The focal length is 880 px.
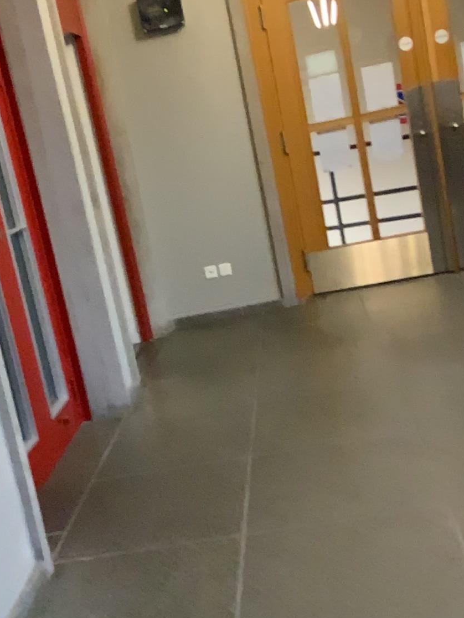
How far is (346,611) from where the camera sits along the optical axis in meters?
2.47

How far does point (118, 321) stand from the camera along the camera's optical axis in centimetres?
466

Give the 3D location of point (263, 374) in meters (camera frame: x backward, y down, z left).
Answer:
(-4.83, 0.36, -0.17)

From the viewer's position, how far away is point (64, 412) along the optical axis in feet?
14.0

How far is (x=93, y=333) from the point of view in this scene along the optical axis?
4457mm

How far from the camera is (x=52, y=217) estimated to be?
4.29 metres

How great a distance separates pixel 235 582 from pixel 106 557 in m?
0.54

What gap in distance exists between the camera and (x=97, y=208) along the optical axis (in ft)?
14.9

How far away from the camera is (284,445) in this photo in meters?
3.77

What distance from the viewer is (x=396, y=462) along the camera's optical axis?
11.1ft

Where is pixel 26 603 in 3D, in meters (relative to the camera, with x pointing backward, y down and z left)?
(-2.79, 0.92, 0.64)

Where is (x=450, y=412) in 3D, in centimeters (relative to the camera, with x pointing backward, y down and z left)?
(-375, 43, -92)

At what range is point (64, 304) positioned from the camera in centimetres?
434
